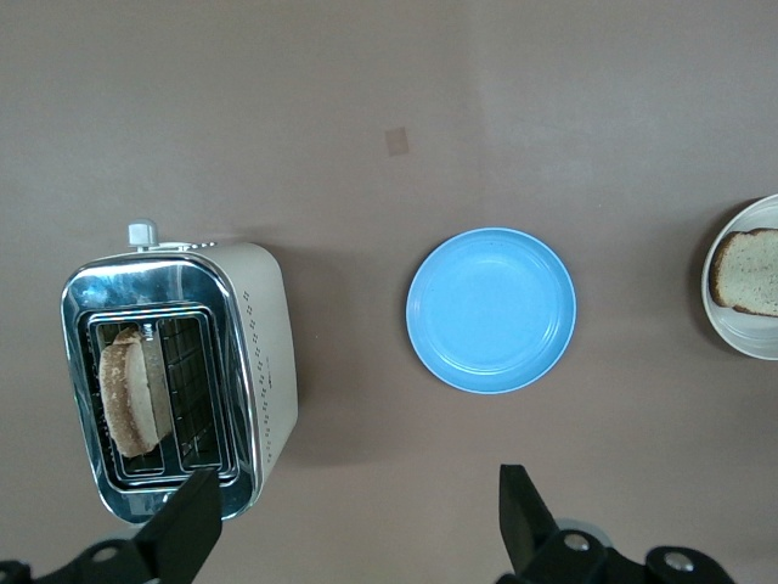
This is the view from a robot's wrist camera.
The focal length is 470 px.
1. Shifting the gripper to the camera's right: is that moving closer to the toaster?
no
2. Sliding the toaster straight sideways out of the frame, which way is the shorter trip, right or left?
left
